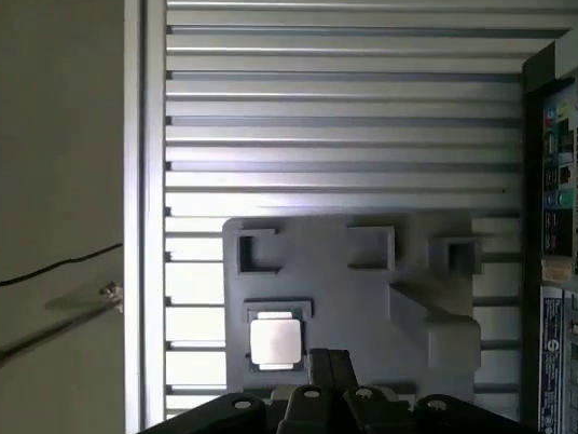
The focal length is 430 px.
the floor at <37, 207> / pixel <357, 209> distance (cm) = 114
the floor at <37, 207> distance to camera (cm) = 121
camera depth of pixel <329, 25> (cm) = 38
